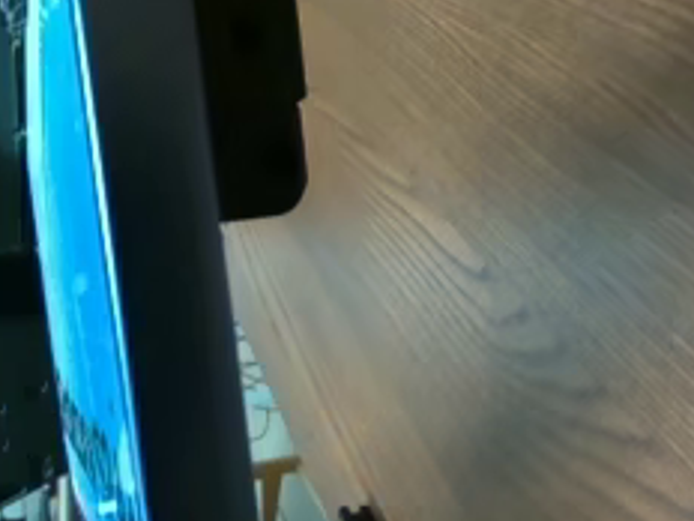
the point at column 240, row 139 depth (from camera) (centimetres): 17.2
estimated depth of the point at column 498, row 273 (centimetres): 47.9
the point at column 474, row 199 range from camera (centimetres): 49.9
